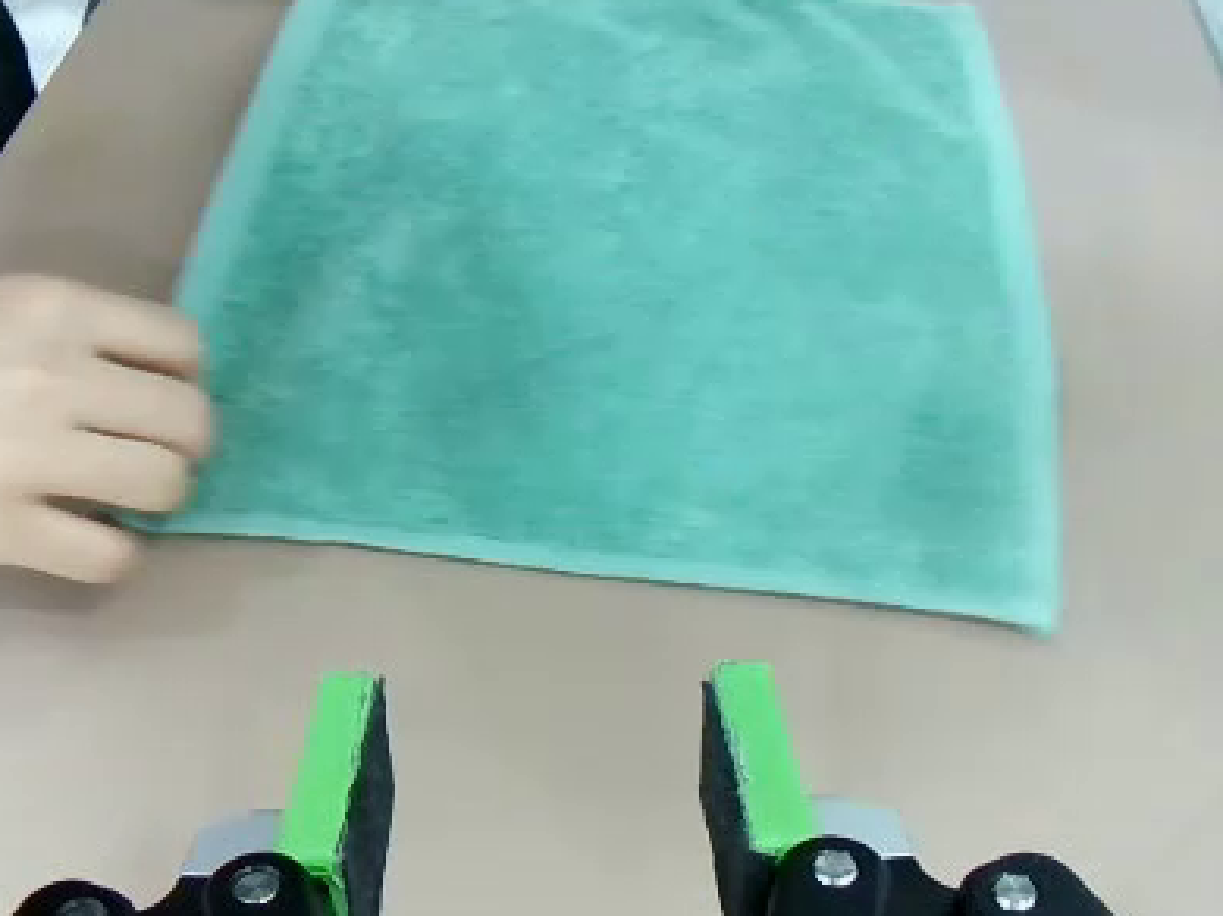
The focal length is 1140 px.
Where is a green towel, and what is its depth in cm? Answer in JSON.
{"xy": [600, 268], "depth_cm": 43.8}
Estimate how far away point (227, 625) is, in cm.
35.7
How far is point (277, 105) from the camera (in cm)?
48.9
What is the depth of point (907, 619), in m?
0.358
